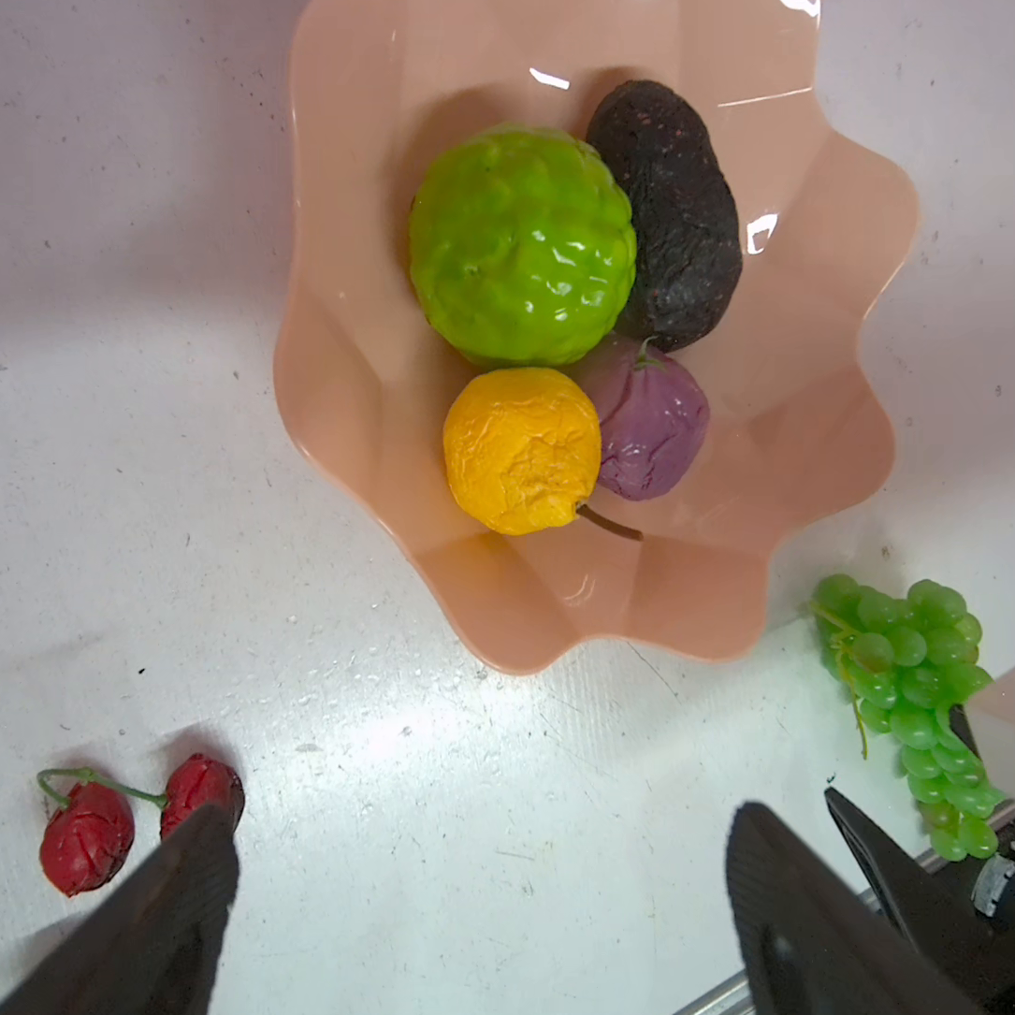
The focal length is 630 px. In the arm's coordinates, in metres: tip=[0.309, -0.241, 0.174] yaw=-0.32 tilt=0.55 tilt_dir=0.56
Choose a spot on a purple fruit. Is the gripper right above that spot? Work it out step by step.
Purple fruit: pixel (645, 393)
Spot straight below the gripper: (319, 605)
Error right in the picture ≈ 0.106 m
Error up in the picture ≈ 0.075 m
Picture right, in the arm's axes = (cos(yaw), sin(yaw)) = (cos(-0.32), sin(-0.32)) = (0.949, -0.315)
Picture up, in the arm's axes = (-sin(yaw), cos(yaw)) = (0.315, 0.949)
Move = error right · picture right + error up · picture up = 0.106 · (0.949, -0.315) + 0.075 · (0.315, 0.949) = (0.124, 0.038) m
New position = tip + move = (0.309, -0.241) + (0.124, 0.038) = (0.433, -0.203) m
Distance to move = √(0.124² + 0.038²) = 0.130 m
Lined up (within 0.02 m)? 0.130 ≥ 0.02, so no
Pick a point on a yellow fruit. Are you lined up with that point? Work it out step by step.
Yellow fruit: pixel (520, 428)
Spot straight below the gripper: (319, 605)
Error right in the picture ≈ 0.053 m
Error up in the picture ≈ 0.063 m
Picture right, in the arm's axes = (cos(yaw), sin(yaw)) = (cos(-0.32), sin(-0.32)) = (0.949, -0.315)
Picture up, in the arm's axes = (-sin(yaw), cos(yaw)) = (0.315, 0.949)
Move = error right · picture right + error up · picture up = 0.053 · (0.949, -0.315) + 0.063 · (0.315, 0.949) = (0.070, 0.043) m
New position = tip + move = (0.309, -0.241) + (0.070, 0.043) = (0.379, -0.198) m
Distance to move = √(0.070² + 0.043²) = 0.082 m
Lined up (within 0.02 m)? 0.082 ≥ 0.02, so no
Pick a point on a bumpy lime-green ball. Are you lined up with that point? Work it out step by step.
Bumpy lime-green ball: pixel (520, 210)
Spot straight below the gripper: (319, 605)
Error right in the picture ≈ 0.050 m
Error up in the picture ≈ 0.122 m
Picture right, in the arm's axes = (cos(yaw), sin(yaw)) = (cos(-0.32), sin(-0.32)) = (0.949, -0.315)
Picture up, in the arm's axes = (-sin(yaw), cos(yaw)) = (0.315, 0.949)
Move = error right · picture right + error up · picture up = 0.050 · (0.949, -0.315) + 0.122 · (0.315, 0.949) = (0.086, 0.100) m
New position = tip + move = (0.309, -0.241) + (0.086, 0.100) = (0.395, -0.141) m
Distance to move = √(0.086² + 0.100²) = 0.132 m
Lined up (within 0.02 m)? 0.132 ≥ 0.02, so no
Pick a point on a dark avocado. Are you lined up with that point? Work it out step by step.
Dark avocado: pixel (645, 132)
Spot straight below the gripper: (319, 605)
Error right in the picture ≈ 0.107 m
Error up in the picture ≈ 0.160 m
Picture right, in the arm's axes = (cos(yaw), sin(yaw)) = (cos(-0.32), sin(-0.32)) = (0.949, -0.315)
Picture up, in the arm's axes = (-sin(yaw), cos(yaw)) = (0.315, 0.949)
Move = error right · picture right + error up · picture up = 0.107 · (0.949, -0.315) + 0.160 · (0.315, 0.949) = (0.152, 0.118) m
New position = tip + move = (0.309, -0.241) + (0.152, 0.118) = (0.461, -0.123) m
Distance to move = √(0.152² + 0.118²) = 0.192 m
Lined up (within 0.02 m)? 0.192 ≥ 0.02, so no
